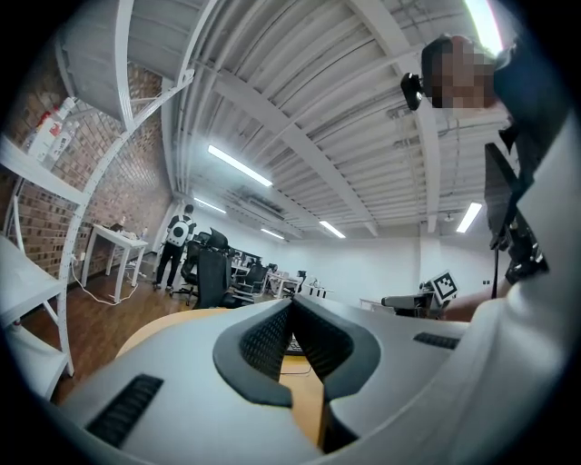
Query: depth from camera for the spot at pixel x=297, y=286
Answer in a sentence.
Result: The depth at the spot at pixel x=297, y=286 is 4.44 metres.
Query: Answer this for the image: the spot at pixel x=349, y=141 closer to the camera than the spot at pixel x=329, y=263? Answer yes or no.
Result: yes
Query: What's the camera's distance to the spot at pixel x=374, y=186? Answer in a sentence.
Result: The estimated depth of the spot at pixel x=374, y=186 from the camera is 2.41 metres.
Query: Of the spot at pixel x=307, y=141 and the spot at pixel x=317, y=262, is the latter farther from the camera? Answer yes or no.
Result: yes
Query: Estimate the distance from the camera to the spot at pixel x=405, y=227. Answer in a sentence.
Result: From where the picture was taken, the spot at pixel x=405, y=227 is about 3.31 metres away.
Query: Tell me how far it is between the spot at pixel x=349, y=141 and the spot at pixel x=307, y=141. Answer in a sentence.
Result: The distance from the spot at pixel x=349, y=141 to the spot at pixel x=307, y=141 is 0.63 metres.
